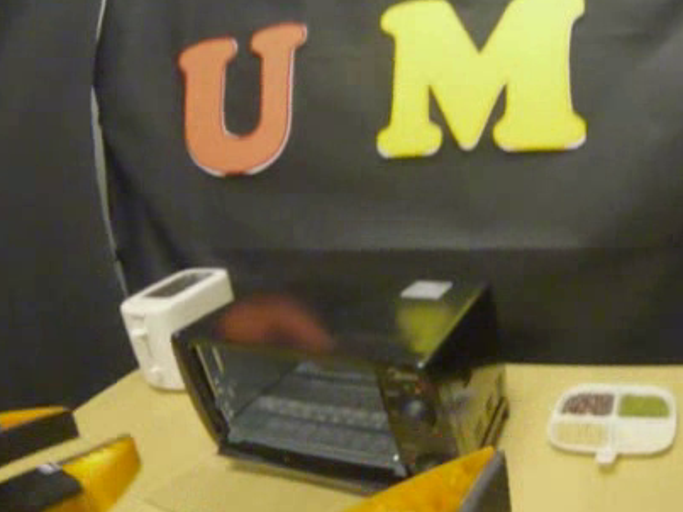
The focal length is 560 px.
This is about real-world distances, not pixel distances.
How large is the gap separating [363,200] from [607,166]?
41.3 cm

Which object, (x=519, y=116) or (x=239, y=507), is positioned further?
(x=519, y=116)

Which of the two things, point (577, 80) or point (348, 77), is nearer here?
point (577, 80)

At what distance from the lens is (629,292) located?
77.1cm

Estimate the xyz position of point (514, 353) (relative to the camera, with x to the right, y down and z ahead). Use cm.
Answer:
(29.1, 19.2, 89.0)

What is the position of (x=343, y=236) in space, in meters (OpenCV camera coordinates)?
(0.003, -0.037, 0.961)

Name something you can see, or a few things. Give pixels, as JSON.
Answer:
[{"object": "oven", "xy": [344, 380]}]

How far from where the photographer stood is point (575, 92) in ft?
2.414

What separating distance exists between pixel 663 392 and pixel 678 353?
0.198 meters

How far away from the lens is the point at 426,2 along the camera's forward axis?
0.812 meters

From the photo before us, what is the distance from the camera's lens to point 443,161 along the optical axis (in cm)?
86.5

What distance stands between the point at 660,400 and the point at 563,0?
2.273 feet

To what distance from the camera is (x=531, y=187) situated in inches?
31.77

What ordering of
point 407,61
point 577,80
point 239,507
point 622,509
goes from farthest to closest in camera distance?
point 407,61 > point 577,80 > point 239,507 > point 622,509

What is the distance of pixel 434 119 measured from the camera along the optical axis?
860 millimetres

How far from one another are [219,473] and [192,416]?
0.614ft

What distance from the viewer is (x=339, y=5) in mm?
874

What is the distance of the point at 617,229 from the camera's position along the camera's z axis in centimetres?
75.2
